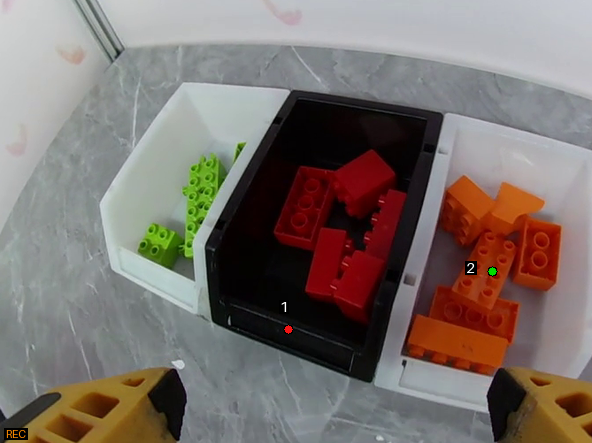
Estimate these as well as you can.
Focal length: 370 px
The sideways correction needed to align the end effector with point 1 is 0.03 meters to the left.
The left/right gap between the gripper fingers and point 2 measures 0.11 meters to the right.
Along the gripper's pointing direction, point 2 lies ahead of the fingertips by 0.13 meters.
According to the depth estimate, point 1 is 0.23 meters from the camera.
